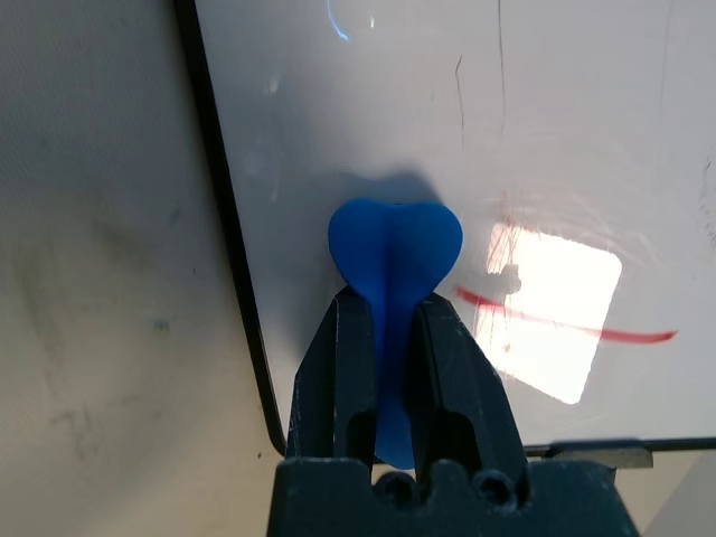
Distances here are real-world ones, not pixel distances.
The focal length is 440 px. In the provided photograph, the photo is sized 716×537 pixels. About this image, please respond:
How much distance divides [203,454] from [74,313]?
6.2 centimetres

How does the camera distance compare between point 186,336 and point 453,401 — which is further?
point 186,336

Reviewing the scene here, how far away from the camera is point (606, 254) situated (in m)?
0.131

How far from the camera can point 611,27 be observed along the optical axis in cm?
10.7

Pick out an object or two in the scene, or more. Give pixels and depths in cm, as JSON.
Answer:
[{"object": "whiteboard", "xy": [537, 134], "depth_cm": 11.8}, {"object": "eraser", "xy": [394, 252], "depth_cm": 10.9}]

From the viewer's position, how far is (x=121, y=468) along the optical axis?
12.8 centimetres

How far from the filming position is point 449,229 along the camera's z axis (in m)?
0.108

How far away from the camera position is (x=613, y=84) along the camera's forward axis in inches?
4.42

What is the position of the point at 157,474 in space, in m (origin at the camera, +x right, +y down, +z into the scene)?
(-0.060, 0.064, 0.135)

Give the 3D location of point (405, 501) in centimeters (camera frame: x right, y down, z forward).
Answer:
(0.8, 3.5, 6.6)

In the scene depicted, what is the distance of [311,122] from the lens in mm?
116

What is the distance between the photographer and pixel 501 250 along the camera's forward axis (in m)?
0.132

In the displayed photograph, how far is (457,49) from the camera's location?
0.111 meters

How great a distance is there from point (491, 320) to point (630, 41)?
84mm

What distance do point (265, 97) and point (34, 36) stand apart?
5.1 centimetres

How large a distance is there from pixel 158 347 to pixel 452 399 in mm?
87

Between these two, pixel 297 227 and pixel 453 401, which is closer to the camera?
pixel 453 401

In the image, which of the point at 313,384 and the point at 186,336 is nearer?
the point at 313,384
